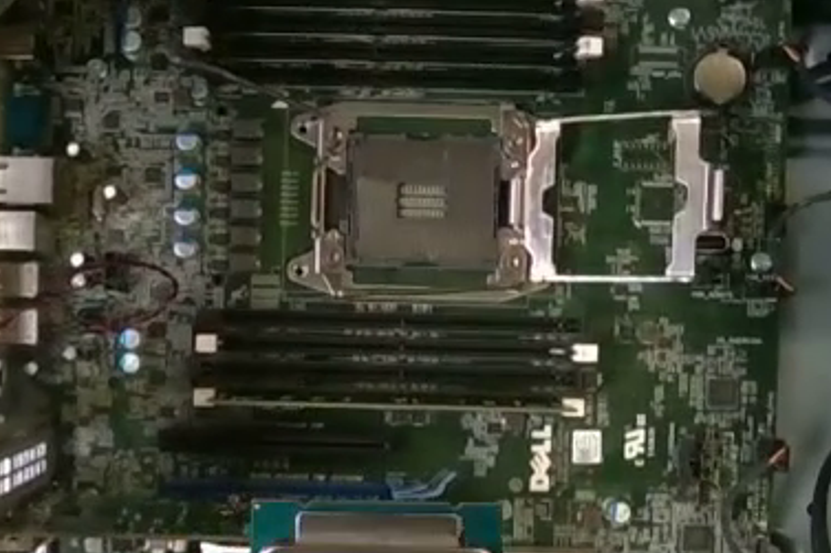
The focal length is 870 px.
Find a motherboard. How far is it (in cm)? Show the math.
Position in the image: (406, 234)
Edges: (52, 326), (775, 344)
Span in pixels = √((775 - 52)² + (344 - 326)²) = 723 px
Actual span ≈ 28.8 cm
Distance = focal length · actual span / span in pixels = 870 · 28.8 / 723 = 34.7 cm
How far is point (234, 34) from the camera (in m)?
0.336
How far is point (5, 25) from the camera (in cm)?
31.8
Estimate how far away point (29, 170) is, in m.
0.315
